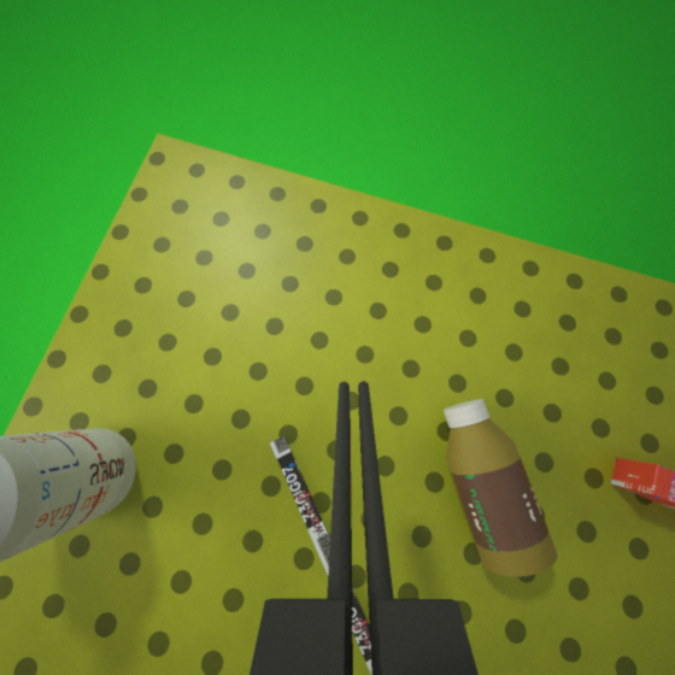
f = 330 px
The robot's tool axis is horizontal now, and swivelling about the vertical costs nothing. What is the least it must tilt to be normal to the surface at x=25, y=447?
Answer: 0°.
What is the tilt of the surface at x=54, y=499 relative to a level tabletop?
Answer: 90°.
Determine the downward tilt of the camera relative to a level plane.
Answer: 78°.
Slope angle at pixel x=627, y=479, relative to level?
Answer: 90°.
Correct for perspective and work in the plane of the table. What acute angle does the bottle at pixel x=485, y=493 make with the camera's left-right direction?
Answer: 74°.
